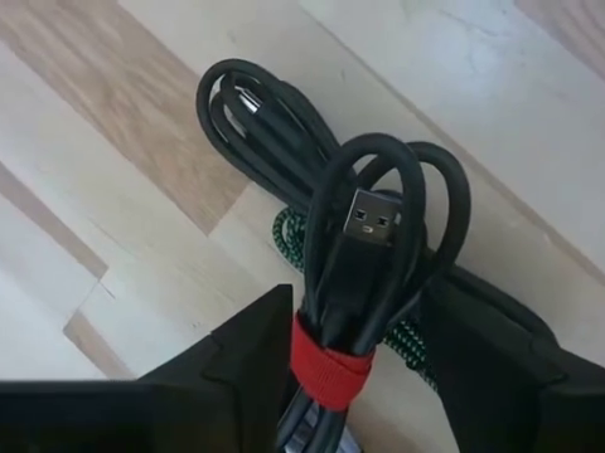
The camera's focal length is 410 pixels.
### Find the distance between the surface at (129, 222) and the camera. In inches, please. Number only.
6.9

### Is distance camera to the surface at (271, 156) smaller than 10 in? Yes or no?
yes

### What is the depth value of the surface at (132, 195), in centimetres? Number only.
17.4

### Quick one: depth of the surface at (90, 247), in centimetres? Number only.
18.3

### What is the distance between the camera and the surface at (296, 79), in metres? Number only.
0.150

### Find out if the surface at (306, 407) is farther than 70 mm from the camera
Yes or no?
yes

